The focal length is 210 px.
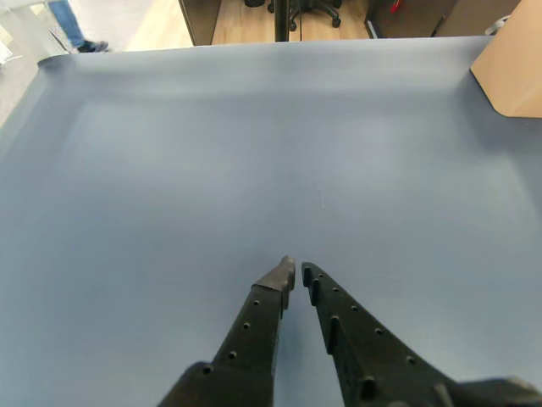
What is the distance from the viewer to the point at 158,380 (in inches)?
5.82

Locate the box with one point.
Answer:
(519,68)
